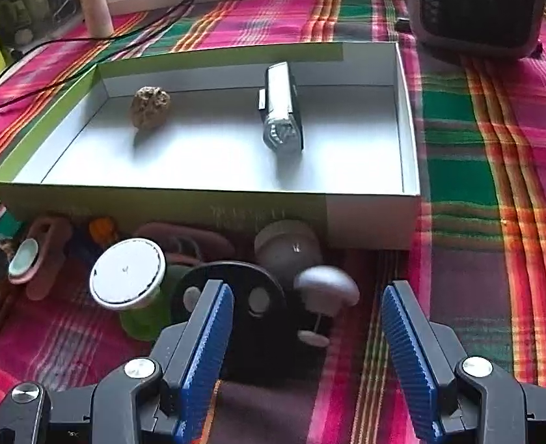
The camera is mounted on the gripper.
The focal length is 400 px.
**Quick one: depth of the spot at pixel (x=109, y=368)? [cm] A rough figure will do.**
16 cm

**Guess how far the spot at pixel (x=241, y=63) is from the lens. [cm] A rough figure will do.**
27 cm

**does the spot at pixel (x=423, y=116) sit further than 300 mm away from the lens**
nope

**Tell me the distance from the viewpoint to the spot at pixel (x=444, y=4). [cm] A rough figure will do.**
26 cm

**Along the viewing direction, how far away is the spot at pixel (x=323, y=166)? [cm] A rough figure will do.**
22 cm

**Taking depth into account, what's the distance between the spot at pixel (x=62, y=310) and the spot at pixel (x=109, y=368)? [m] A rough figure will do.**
0.05 m

